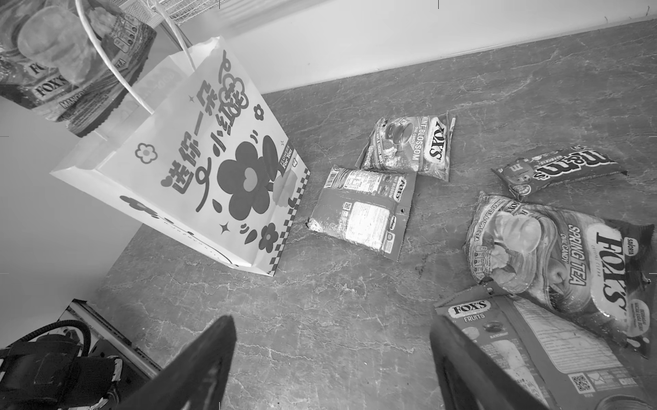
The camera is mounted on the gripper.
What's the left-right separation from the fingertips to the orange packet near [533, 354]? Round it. 7 inches to the right
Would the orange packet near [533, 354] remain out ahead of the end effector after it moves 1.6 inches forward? Yes
